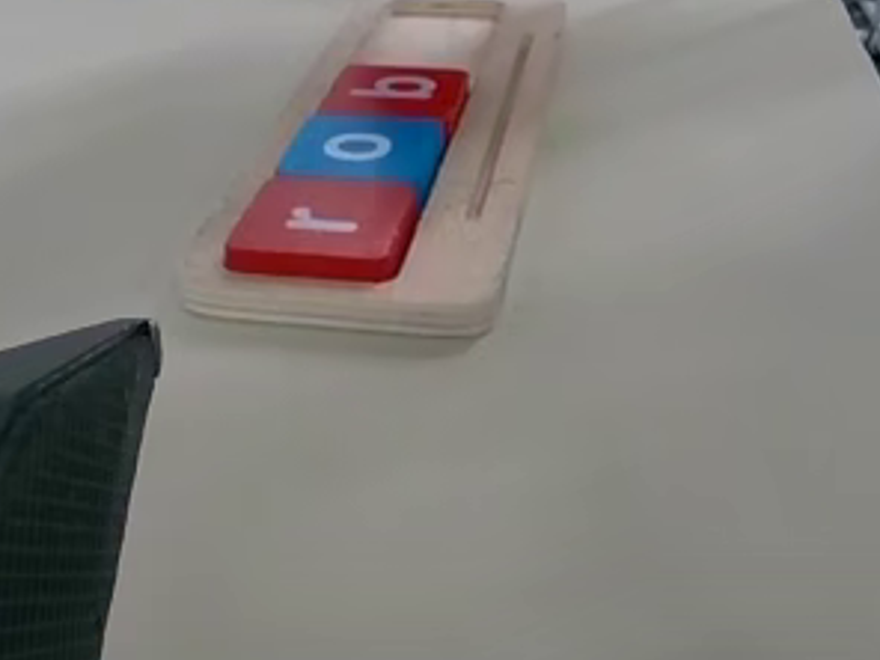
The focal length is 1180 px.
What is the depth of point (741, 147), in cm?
25.7
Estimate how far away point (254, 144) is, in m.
0.26
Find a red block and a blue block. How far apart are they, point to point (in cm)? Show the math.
Red block: pixel (301, 227), depth ~ 20.9 cm
Blue block: pixel (340, 147), depth ~ 23.8 cm
Gap across the image ~ 1.8 cm
Depth gap = 23.8 - 20.9 = 2.9 cm
Straight-line distance = sqrt(gap across the image**2 + depth gap**2) = sqrt(1.8**2 + 2.9**2) = 3.4 cm
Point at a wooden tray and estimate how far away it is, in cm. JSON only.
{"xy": [447, 295], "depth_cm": 19.7}
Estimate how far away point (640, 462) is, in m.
0.17
